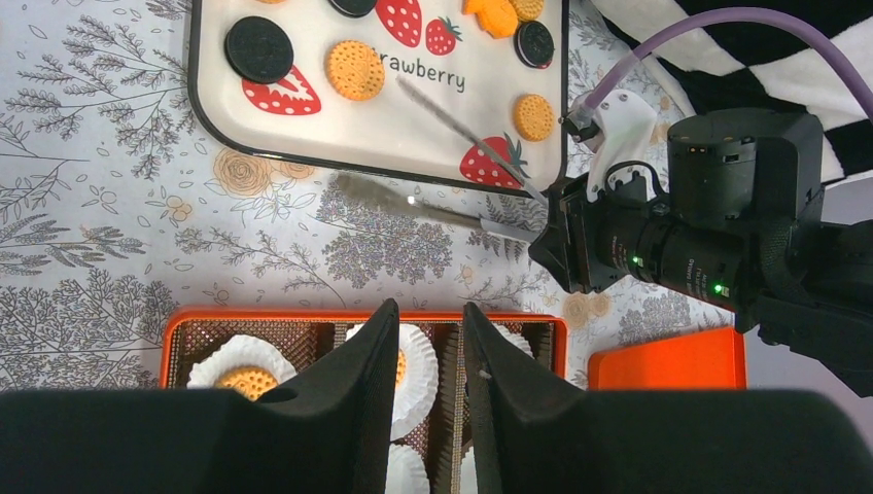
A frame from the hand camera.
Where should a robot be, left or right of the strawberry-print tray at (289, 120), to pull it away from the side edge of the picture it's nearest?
Right.

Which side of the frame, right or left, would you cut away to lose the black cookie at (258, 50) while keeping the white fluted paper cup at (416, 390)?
Left.

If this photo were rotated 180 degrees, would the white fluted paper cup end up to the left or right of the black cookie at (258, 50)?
Left.

